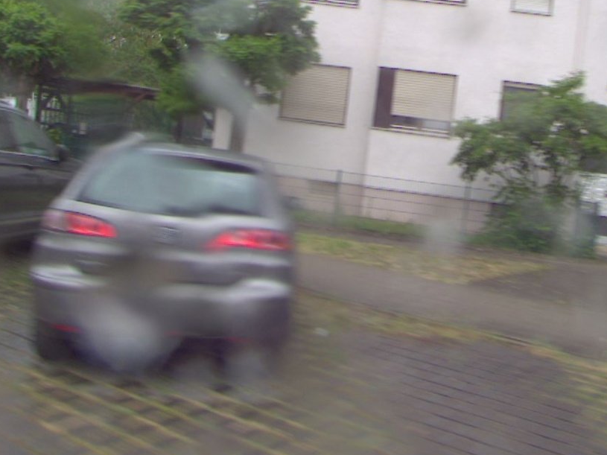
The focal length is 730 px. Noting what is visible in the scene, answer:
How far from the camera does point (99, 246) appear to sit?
4.56 m

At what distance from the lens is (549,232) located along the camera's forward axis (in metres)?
14.1

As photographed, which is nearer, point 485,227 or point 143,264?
point 143,264

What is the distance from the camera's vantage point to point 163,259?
4.54m

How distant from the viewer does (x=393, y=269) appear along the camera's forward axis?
10.1 metres

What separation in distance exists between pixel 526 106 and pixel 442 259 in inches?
146

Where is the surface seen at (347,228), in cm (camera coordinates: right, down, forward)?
(89, 1, 1451)

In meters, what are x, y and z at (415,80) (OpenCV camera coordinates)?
(2.64, -3.30, 16.85)

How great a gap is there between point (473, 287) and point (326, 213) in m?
7.62

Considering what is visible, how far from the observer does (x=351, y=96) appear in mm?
17864

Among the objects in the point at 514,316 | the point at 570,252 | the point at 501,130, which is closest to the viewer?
the point at 514,316

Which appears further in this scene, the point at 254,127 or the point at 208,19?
the point at 254,127

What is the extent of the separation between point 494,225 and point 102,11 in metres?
32.3

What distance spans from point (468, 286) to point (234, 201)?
5.09 m

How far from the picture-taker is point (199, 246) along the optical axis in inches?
181

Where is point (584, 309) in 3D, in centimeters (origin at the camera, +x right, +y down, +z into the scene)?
(335, 95, 849)

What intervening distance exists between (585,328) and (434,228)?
962cm

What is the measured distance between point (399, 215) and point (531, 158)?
130 inches

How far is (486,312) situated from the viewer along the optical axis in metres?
7.64

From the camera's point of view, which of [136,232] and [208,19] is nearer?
[136,232]

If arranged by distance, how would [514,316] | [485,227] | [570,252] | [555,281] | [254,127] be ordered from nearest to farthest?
[514,316], [555,281], [570,252], [485,227], [254,127]

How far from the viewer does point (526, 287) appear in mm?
9709

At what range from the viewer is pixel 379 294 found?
8195mm
